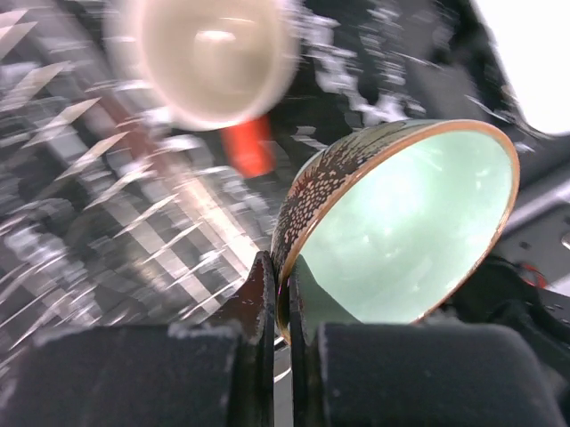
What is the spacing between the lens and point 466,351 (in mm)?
32

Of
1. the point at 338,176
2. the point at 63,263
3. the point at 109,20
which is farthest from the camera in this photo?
the point at 63,263

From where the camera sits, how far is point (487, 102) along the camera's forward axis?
272 mm

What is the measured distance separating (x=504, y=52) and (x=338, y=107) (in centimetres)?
11.8

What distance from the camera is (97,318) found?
0.353m

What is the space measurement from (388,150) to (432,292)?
108mm

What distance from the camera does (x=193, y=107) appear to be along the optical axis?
0.187 meters

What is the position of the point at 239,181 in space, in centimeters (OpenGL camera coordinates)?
(-4.2, 3.0, -30.0)

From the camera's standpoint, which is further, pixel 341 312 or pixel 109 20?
pixel 109 20

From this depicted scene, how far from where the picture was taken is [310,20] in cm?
25.5

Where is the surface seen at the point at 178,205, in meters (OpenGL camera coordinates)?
(-0.097, 0.010, -0.309)

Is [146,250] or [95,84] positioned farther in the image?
[146,250]

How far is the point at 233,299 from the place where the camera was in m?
0.096

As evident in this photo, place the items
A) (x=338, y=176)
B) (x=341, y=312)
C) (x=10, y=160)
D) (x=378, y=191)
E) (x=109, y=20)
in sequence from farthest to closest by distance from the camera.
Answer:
(x=10, y=160), (x=109, y=20), (x=378, y=191), (x=338, y=176), (x=341, y=312)

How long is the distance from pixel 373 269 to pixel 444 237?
0.040m

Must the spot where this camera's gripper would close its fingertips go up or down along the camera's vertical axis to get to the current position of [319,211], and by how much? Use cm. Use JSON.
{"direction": "up", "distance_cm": 2.1}

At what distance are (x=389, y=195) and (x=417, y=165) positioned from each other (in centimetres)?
2.0

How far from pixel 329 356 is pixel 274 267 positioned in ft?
0.313

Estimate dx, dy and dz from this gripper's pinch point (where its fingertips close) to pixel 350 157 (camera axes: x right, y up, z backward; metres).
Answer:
(0.022, 0.039, 0.033)

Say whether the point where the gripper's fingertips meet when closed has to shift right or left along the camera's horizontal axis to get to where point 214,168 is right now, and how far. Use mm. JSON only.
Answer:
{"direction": "left", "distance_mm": 61}

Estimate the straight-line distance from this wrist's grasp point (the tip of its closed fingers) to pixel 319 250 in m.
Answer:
0.026

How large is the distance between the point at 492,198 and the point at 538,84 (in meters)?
0.138

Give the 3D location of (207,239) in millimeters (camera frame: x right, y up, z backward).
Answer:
(-74, -20, -319)

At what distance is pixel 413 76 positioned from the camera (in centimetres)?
26.7

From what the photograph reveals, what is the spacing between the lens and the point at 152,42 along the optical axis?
17.7 centimetres

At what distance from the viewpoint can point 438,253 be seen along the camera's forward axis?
180 millimetres

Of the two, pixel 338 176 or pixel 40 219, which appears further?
pixel 40 219
